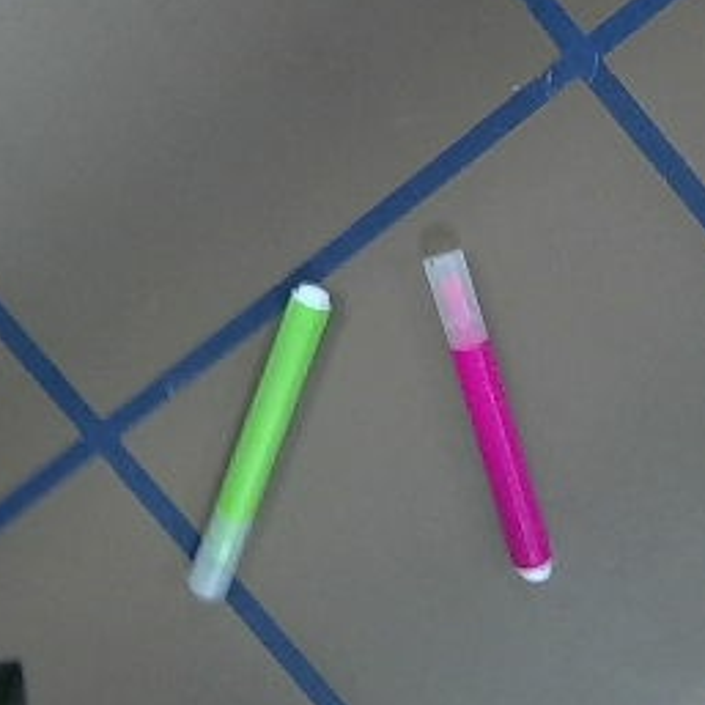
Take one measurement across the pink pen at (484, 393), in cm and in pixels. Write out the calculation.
Physical span ≈ 13.4 cm
Opposite edges: (442, 253), (540, 578)
Apparent span = √((540 − 442)² + (578 − 253)²) = 339 px
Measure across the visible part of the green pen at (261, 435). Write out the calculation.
Physical span ≈ 13.4 cm
Opposite edges: (203, 598), (316, 287)
Apparent span = √((316 − 203)² + (598 − 287)²) = 331 px
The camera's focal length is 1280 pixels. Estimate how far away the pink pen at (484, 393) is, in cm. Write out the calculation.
Distance = focal length × physical span / apparent span = 1280 × 13.4 / 339 = 50.6 cm
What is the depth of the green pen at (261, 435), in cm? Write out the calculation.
Distance = focal length × physical span / apparent span = 1280 × 13.4 / 331 = 51.8 cm
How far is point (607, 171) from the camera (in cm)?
47.5
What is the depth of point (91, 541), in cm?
51.8
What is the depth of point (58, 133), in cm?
49.2
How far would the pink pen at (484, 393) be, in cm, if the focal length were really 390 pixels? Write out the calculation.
Distance = focal length × physical span / apparent span = 390 × 13.4 / 339 = 15.4 cm
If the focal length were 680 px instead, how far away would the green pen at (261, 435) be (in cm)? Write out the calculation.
Distance = focal length × physical span / apparent span = 680 × 13.4 / 331 = 27.5 cm
